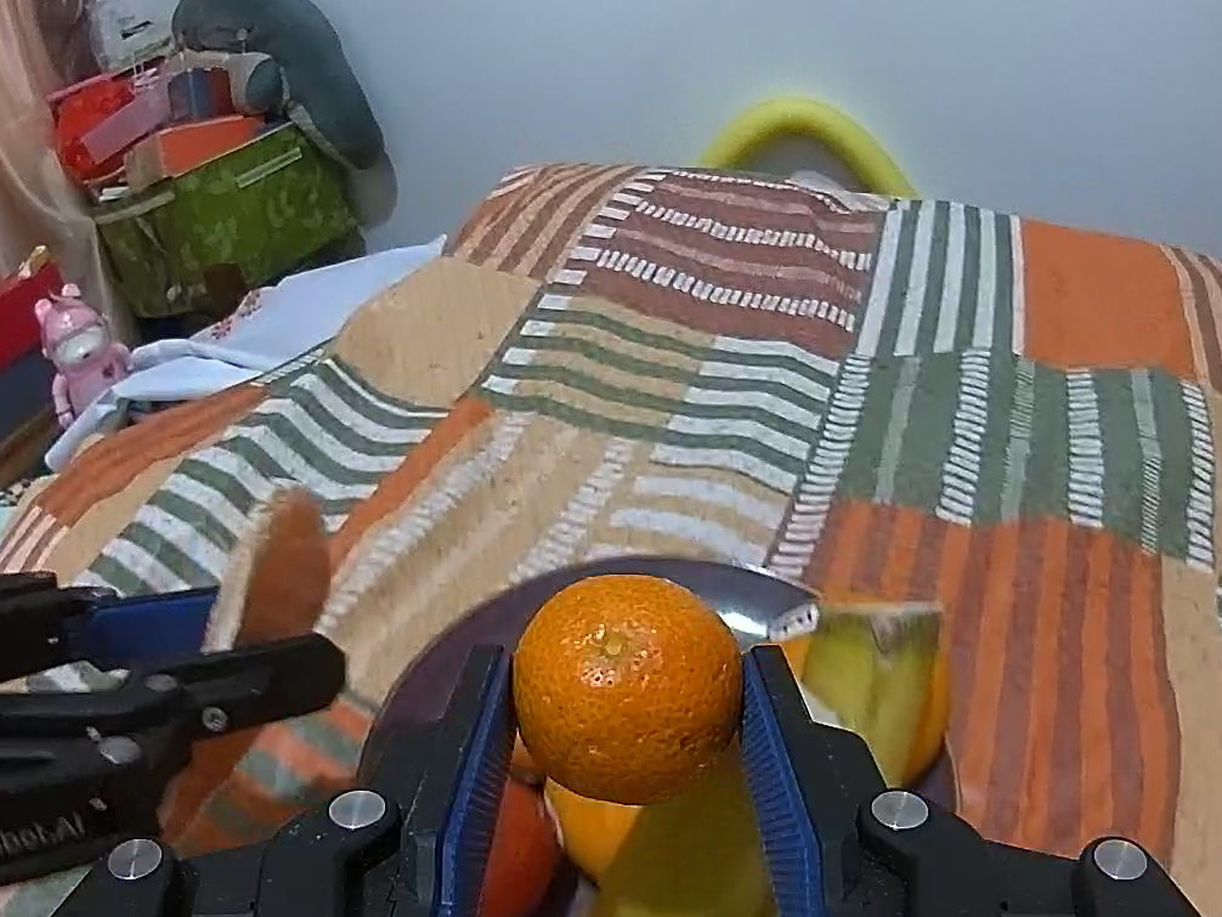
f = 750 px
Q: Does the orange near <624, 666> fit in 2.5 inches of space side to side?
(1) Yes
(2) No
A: 1
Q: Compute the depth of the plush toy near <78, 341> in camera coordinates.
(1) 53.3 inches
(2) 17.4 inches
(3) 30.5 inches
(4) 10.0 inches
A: 3
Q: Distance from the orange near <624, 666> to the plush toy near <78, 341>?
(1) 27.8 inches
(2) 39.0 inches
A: 2
